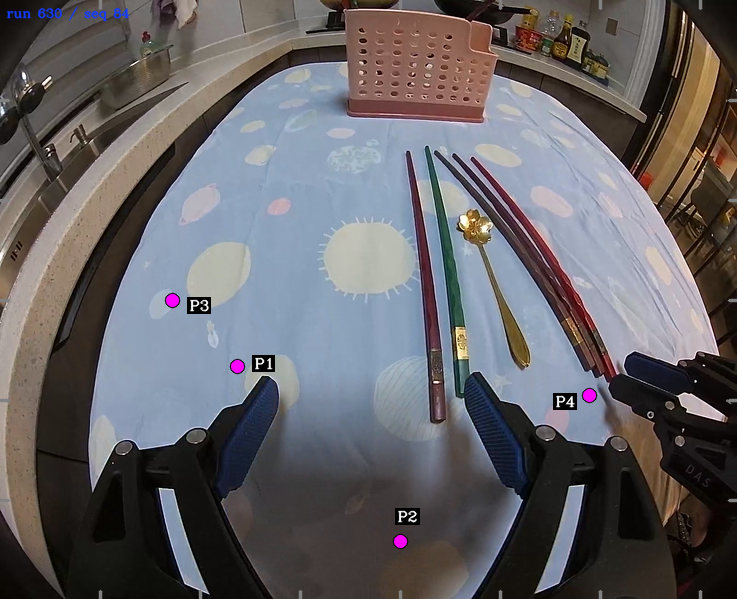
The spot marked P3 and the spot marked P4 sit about 0.294 metres from each other.
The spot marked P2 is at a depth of 0.101 metres.
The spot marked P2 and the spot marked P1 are 0.130 metres apart.
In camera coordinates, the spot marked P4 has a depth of 0.134 metres.
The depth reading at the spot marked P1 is 0.148 metres.
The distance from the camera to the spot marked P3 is 0.169 metres.
